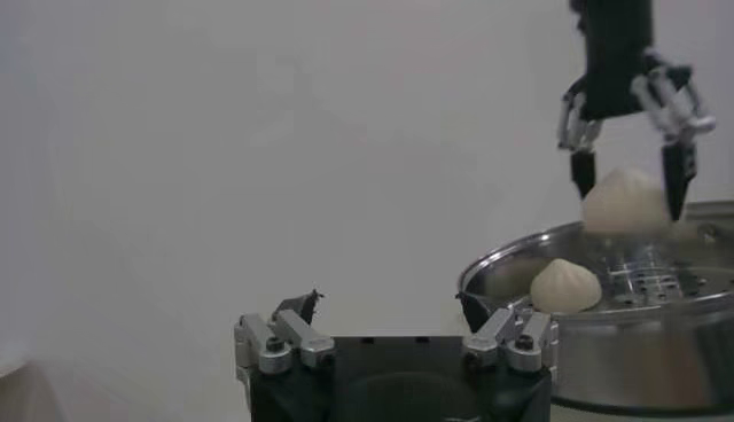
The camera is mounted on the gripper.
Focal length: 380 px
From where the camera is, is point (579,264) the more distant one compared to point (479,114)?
no
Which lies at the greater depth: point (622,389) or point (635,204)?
point (635,204)
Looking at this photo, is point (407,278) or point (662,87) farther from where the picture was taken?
point (407,278)
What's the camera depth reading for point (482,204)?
654 mm
